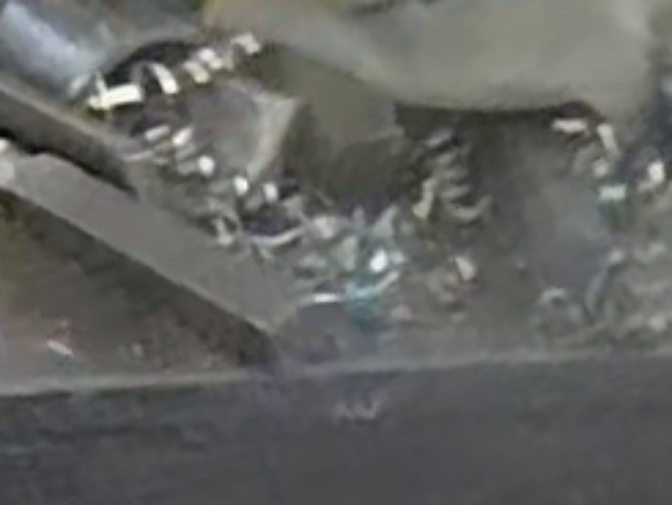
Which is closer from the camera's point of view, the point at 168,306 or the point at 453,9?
the point at 168,306

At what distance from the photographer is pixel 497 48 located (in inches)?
20.39

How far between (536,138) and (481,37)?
0.122 ft

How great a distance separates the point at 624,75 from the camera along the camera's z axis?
51.2 centimetres

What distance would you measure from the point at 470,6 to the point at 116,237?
0.141 metres

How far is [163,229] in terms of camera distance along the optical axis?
46.1 cm

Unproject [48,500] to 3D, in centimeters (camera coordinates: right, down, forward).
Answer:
(-7.6, 6.6, 44.9)

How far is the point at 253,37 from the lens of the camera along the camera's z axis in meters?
0.511

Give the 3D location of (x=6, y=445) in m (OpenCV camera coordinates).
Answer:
(-0.085, 0.050, 0.436)

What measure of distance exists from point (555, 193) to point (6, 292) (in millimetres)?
161

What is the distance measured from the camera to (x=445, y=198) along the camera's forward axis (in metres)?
0.504

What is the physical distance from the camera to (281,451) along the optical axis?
1.503ft

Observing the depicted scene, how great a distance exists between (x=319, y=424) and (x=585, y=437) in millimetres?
77

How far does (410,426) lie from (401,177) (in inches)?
3.15

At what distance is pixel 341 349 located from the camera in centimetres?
44.6

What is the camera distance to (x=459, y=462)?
47.3cm

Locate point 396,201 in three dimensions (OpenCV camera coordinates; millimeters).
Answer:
(17, -15, 499)

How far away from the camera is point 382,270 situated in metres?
0.477

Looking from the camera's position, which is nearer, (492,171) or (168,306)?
(168,306)

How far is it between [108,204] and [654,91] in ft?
0.547

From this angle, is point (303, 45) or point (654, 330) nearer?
point (654, 330)
